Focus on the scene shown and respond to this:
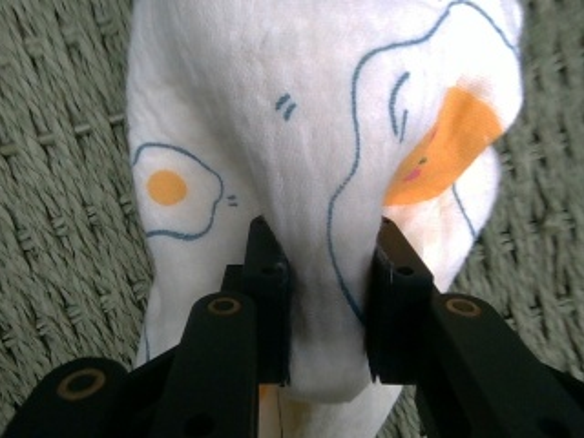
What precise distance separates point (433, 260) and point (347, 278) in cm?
2.8

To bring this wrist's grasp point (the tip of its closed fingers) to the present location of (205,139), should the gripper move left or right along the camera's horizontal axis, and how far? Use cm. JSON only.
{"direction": "left", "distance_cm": 2.7}

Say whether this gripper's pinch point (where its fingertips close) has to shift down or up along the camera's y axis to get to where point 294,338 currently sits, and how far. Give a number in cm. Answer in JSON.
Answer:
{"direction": "down", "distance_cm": 2.0}

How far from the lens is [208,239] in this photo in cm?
9.4

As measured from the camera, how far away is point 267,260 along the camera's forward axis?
8.2cm

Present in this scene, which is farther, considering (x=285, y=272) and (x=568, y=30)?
(x=568, y=30)

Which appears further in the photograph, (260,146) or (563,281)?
(563,281)

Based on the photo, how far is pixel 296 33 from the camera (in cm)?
7.6

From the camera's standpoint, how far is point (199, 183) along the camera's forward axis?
0.300 ft

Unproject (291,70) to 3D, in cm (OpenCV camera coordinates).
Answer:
(0.0, -2.9, 7.8)

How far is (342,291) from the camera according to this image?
0.087m

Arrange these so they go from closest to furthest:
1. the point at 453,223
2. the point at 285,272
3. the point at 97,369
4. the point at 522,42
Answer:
the point at 97,369
the point at 285,272
the point at 453,223
the point at 522,42

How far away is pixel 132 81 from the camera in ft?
0.293

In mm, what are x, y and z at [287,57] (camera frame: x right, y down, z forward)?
(-1, -32, 77)

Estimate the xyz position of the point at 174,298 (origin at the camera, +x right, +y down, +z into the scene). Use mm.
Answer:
(-28, 19, 93)

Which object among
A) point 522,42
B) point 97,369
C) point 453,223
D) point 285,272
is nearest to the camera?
point 97,369

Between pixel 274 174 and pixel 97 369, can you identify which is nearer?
pixel 97 369

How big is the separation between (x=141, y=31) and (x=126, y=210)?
0.157ft

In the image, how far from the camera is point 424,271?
3.03 inches

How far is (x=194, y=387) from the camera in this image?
0.173ft

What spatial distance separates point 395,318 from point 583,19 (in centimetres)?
12.2

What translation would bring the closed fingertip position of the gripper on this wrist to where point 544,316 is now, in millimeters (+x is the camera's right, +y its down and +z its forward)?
(81, 27, 26)

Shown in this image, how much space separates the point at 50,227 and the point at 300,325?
7.5cm

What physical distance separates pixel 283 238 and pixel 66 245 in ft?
0.220

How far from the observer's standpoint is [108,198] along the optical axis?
0.364 ft

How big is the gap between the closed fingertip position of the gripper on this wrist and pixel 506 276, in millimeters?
71

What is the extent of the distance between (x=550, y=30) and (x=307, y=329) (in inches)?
4.83
